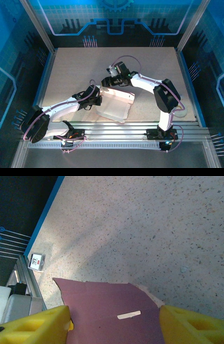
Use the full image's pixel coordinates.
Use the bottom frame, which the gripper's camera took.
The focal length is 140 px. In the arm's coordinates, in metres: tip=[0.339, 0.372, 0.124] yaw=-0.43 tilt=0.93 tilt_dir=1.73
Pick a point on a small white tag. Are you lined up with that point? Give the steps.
Small white tag: pixel (36, 262)
Spot straight below the gripper: (166, 305)
Error right in the image ≈ -0.378 m
Error up in the image ≈ 0.121 m
Image right, in the arm's axes = (cos(yaw), sin(yaw)) = (cos(-0.43), sin(-0.43)) = (0.909, -0.417)
Image up, in the arm's axes = (-sin(yaw), cos(yaw)) = (0.417, 0.909)
Move = error right × image right + error up × image up = -0.378 × (0.909, -0.417) + 0.121 × (0.417, 0.909) = (-0.293, 0.268) m
New position = tip + move = (0.339, 0.372) + (-0.293, 0.268) = (0.046, 0.640) m
Distance to move = √((-0.293)² + 0.268²) = 0.397 m
Lined up (within 0.02 m)? 0.397 ≥ 0.02, so no
